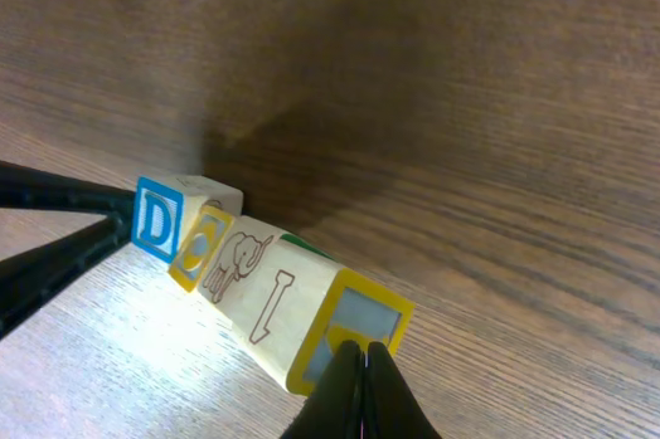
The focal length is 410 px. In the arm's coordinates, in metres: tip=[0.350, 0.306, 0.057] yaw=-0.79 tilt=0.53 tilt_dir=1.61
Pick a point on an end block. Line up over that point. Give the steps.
End block: pixel (290, 316)
Going straight down, the gripper lands at: (426, 291)
Error right in the image ≈ -0.016 m
Error up in the image ≈ 0.010 m (measured parallel to the ground, though from here the point appears below the landing spot)
Image right, in the arm's axes = (cos(yaw), sin(yaw)) = (cos(-0.79), sin(-0.79)) = (0.704, -0.710)
Image up, in the arm's axes = (-sin(yaw), cos(yaw)) = (0.710, 0.704)
Move = error right × image right + error up × image up = -0.016 × (0.704, -0.710) + 0.010 × (0.710, 0.704) = (-0.004, 0.018) m
Goal = tip + move = (0.350, 0.306) + (-0.004, 0.018) = (0.346, 0.324) m
Distance to move = √((-0.004)² + 0.018²) = 0.018 m
Lined up to begin with (within 0.02 m)? 0.018 < 0.02, so yes
